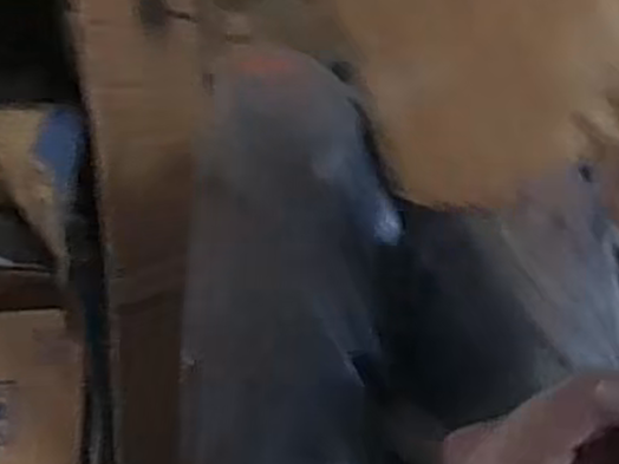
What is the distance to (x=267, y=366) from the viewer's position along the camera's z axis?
50.9cm

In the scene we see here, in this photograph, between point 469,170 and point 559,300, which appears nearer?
point 469,170

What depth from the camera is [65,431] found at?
27.69 inches

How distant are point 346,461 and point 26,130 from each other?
1.201 ft

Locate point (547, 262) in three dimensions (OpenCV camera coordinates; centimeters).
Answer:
(13.7, 1.7, 50.8)

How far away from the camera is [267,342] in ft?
1.670

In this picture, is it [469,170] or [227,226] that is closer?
[469,170]

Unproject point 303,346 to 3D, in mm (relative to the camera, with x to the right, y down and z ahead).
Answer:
(-3, 64, 505)

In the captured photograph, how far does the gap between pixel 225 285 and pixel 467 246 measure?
0.466 ft

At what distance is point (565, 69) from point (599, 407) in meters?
0.146

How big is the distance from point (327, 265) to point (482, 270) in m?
0.089

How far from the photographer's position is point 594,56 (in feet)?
0.456

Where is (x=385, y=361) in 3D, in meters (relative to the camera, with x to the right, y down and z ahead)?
(0.047, 0.079, 0.552)

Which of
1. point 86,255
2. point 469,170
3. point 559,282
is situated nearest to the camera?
point 469,170

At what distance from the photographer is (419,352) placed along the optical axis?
54.8 centimetres

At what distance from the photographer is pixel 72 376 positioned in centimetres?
70.5

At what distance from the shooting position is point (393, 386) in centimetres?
55.3

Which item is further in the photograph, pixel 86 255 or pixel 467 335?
pixel 86 255

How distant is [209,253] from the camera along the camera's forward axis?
521 mm

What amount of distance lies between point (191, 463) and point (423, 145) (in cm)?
42.8

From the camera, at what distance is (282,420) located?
0.503m

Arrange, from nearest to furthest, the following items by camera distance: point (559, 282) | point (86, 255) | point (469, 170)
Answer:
point (469, 170), point (559, 282), point (86, 255)

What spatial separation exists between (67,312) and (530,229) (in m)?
0.375
